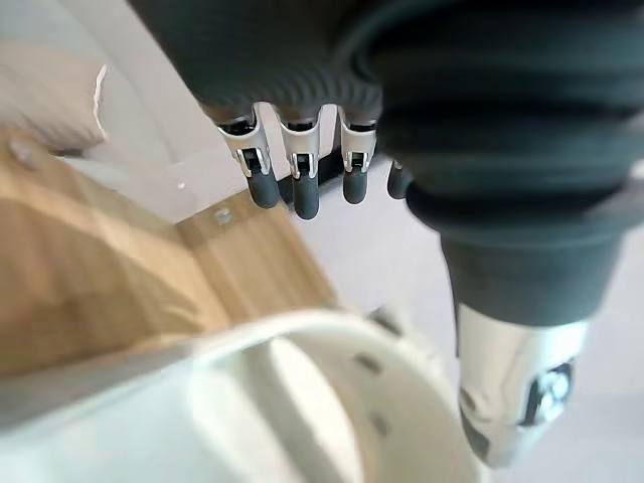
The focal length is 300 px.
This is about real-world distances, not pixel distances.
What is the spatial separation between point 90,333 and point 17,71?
87.4 centimetres

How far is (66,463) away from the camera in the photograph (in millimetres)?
56

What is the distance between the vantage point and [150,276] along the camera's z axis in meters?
0.12

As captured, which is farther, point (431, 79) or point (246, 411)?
point (246, 411)

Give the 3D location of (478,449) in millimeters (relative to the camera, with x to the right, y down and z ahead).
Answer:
(43, 58, 89)

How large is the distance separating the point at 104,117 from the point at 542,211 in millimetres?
930

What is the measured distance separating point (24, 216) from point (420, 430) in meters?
0.17

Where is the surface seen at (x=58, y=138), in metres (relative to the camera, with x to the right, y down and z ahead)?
(-0.528, -0.215, 0.588)

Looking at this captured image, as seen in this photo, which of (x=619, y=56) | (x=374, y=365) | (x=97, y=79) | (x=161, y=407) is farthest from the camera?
(x=97, y=79)

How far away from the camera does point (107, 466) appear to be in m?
0.06

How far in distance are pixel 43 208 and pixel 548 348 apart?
0.13 metres

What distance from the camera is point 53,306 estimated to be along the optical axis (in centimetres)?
6.8

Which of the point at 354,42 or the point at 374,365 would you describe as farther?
the point at 374,365

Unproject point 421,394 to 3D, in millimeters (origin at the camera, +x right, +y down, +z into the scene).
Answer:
(43, 69, 144)

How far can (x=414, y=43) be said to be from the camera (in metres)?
0.05

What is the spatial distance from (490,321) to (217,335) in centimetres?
9.4

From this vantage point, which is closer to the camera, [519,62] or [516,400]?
[519,62]

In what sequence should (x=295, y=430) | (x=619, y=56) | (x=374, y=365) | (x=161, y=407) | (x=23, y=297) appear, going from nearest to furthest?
(x=619, y=56) → (x=23, y=297) → (x=161, y=407) → (x=295, y=430) → (x=374, y=365)

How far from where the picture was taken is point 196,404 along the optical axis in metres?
0.14

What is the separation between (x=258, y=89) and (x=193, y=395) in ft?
0.43

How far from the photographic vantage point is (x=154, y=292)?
117 mm

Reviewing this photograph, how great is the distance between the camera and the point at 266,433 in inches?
4.42

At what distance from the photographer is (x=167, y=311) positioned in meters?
0.12
